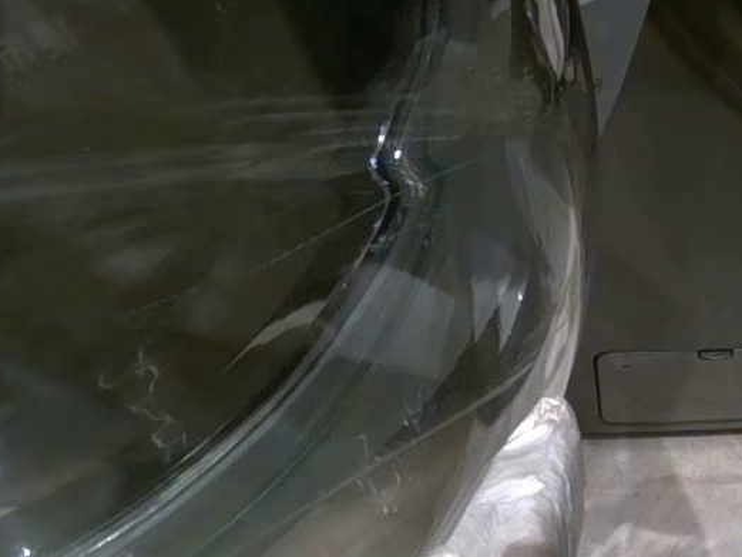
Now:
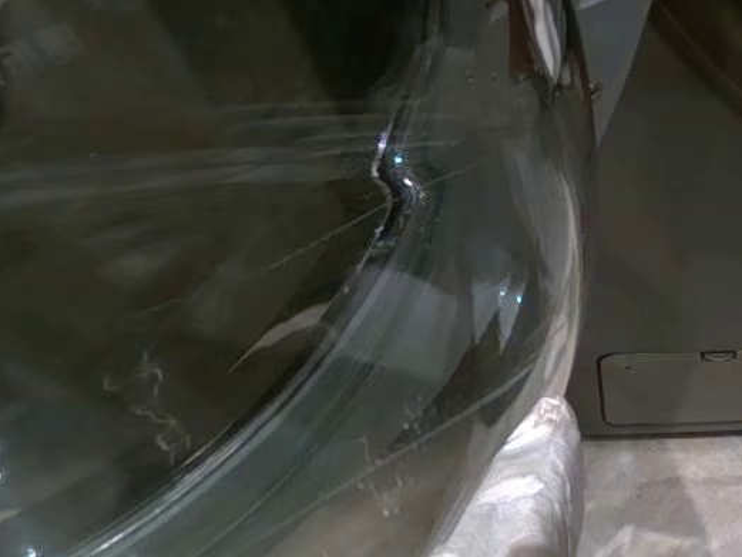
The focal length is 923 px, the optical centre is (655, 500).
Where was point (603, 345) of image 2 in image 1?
[600, 343]
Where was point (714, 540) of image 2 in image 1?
[710, 539]
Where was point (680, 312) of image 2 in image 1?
[677, 310]
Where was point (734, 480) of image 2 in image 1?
[730, 479]
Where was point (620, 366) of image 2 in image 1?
[617, 365]
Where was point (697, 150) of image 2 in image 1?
[694, 147]
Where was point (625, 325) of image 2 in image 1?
[623, 323]
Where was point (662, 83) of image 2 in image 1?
[660, 80]
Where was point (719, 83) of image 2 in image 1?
[717, 80]
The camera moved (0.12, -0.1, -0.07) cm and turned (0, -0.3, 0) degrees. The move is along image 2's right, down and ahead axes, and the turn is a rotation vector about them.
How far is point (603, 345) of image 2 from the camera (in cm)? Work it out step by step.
Match in image 1: (600, 343)
Lens distortion: small
With the camera's turn undone = (600, 343) rotated by (0, 0.3, 0) degrees = (605, 343)
Disparity in x = 605 - 603 = 2 px, too small to triangulate
Estimated depth ≈ 60.0 cm
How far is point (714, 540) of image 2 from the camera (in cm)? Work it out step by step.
Match in image 1: (710, 539)
Lens distortion: small
With the camera's turn undone = (710, 539) rotated by (0, 0.3, 0) degrees = (715, 539)
Disparity in x = 715 - 714 = 1 px, too small to triangulate
Estimated depth ≈ 72.3 cm
